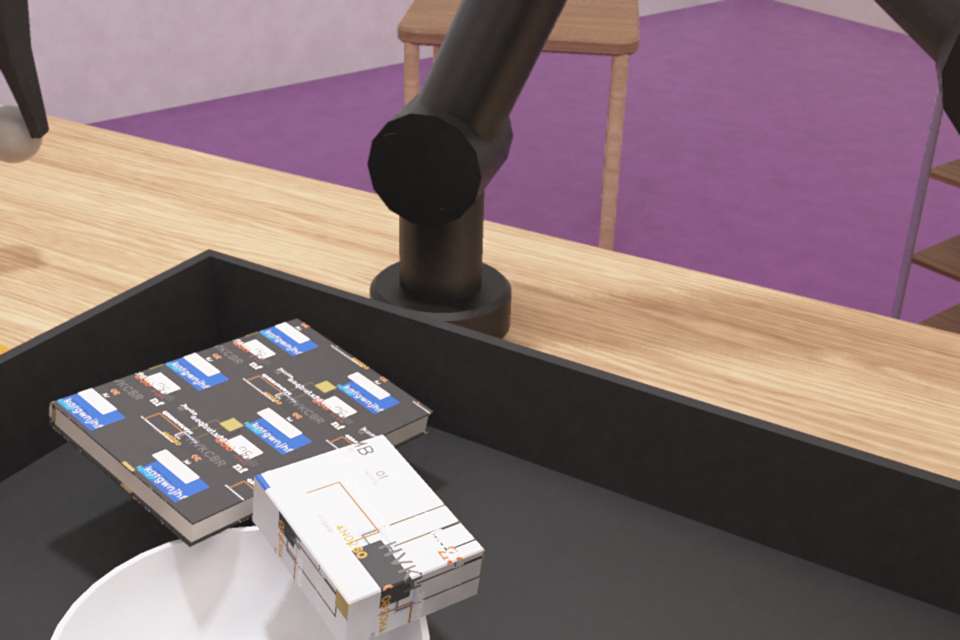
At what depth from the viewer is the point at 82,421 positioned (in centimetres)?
62.9

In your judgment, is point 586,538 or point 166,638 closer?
point 166,638

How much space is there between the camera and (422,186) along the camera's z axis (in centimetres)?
80.3

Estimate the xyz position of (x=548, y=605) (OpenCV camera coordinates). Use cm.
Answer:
(3.5, 14.5, 62.8)

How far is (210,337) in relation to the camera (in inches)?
33.02

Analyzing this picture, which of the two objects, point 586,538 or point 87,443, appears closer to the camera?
point 87,443

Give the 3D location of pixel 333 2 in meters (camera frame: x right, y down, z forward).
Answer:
(-0.404, -0.876, 3.410)

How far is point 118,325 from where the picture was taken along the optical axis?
758 millimetres

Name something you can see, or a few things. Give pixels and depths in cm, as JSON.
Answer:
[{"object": "book", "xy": [231, 423], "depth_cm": 65.5}]

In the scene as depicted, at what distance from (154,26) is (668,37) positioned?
1672mm

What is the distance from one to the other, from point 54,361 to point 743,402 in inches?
17.03

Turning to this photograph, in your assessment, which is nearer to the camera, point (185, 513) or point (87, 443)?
point (185, 513)

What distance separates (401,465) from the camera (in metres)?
0.591

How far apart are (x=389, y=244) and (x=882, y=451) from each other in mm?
436

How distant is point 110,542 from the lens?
663 mm

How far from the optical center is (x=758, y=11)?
14.120 ft

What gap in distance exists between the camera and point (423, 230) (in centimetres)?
83.2

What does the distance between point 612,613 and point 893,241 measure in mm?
2133
